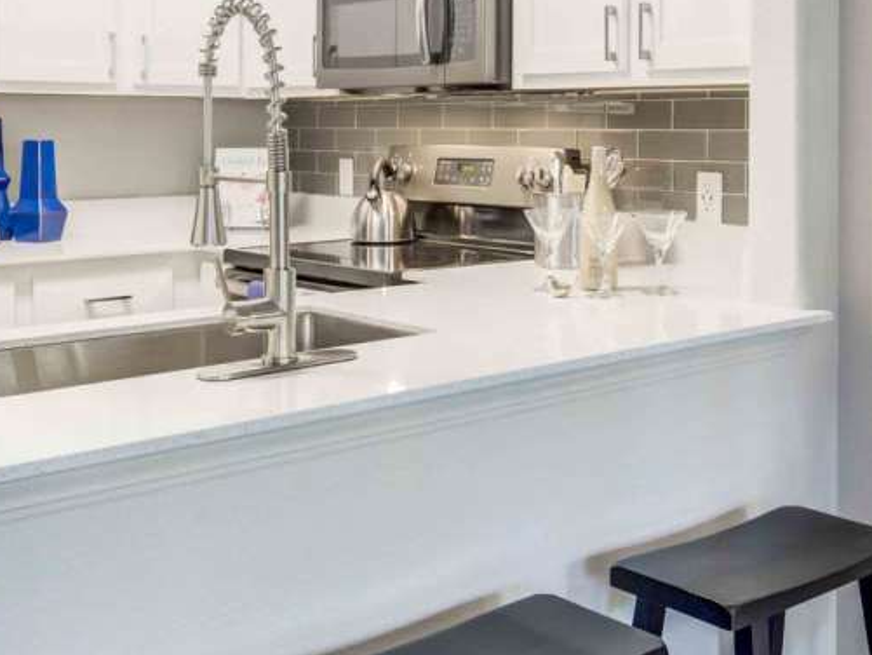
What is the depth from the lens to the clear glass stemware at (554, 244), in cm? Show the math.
Edges: (552, 192), (552, 295)
Physical span across the line of sight ≈ 21.4 cm
Span in pixels = 295 − 192 = 103 px
Focal length ≈ 1250 px
Distance from the camera = focal length × physical span ÷ span in pixels = 1250 × 21.4 ÷ 103 = 259.7 cm
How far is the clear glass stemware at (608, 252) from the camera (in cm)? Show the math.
Edges: (609, 213), (606, 293)
Physical span across the line of sight ≈ 16.0 cm
Span in pixels = √((609 − 606)² + (293 − 213)²) = 80 px
Distance from the camera = focal length × physical span ÷ span in pixels = 1250 × 16.0 ÷ 80 = 250.0 cm
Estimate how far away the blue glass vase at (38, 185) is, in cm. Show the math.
Edges: (38, 139), (38, 243)
Physical span across the line of sight ≈ 31.4 cm
Span in pixels = 243 − 139 = 104 px
Distance from the camera = focal length × physical span ÷ span in pixels = 1250 × 31.4 ÷ 104 = 377.4 cm
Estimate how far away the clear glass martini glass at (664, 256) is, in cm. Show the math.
Edges: (659, 212), (667, 291)
Physical span across the line of sight ≈ 18.2 cm
Span in pixels = √((667 − 659)² + (291 − 212)²) = 79 px
Distance from the camera = focal length × physical span ÷ span in pixels = 1250 × 18.2 ÷ 79 = 288.0 cm
